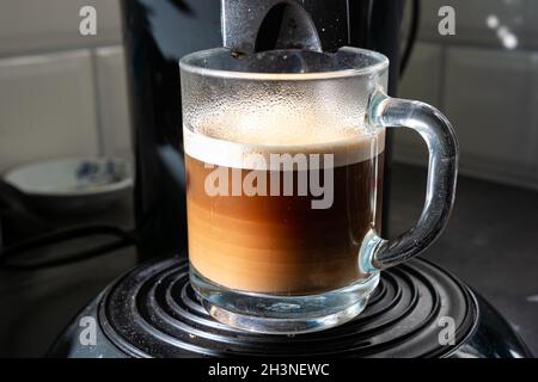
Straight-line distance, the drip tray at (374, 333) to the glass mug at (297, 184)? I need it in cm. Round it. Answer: 6
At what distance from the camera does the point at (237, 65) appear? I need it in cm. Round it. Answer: 44
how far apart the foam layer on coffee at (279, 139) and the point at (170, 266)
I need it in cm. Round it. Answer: 10
